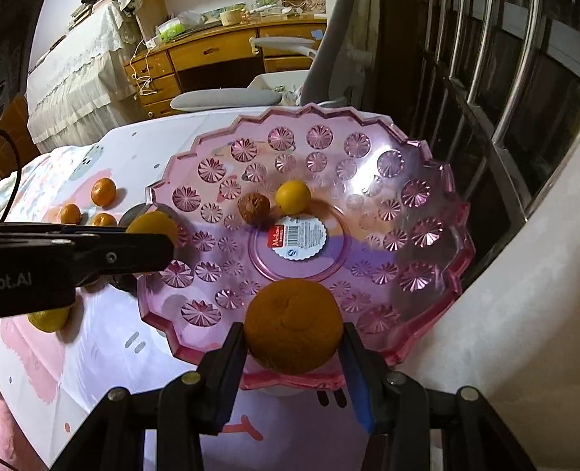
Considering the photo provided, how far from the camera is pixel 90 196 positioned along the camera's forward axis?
35.8 cm

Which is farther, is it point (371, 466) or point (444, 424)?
point (371, 466)

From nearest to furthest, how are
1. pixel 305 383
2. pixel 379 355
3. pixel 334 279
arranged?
pixel 379 355, pixel 305 383, pixel 334 279

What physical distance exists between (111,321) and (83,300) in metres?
0.070

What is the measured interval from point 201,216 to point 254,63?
43.43 inches

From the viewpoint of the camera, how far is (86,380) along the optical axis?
180 mm

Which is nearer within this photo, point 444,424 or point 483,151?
point 444,424

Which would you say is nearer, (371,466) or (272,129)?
(371,466)

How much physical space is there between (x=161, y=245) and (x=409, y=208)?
0.641 feet

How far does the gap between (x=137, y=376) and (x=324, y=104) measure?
555 millimetres

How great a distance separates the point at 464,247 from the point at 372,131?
0.156 metres

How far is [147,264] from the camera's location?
0.105 meters

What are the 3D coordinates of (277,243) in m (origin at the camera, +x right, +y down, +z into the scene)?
(-0.012, 0.008, 0.242)

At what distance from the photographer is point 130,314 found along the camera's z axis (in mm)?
221

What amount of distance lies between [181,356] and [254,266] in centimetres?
12.0

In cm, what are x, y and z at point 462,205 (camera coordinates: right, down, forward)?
(13.2, -2.7, 16.6)

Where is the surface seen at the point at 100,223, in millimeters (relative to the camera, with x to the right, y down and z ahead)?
(-237, -22, 260)

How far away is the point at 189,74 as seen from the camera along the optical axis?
1122 millimetres

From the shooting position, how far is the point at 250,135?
271mm

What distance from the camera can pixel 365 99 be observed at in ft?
2.129

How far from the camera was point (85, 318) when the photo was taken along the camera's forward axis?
0.223 m

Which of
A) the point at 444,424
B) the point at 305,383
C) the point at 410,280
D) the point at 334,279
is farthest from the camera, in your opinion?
the point at 334,279

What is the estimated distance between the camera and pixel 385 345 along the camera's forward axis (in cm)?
12.2
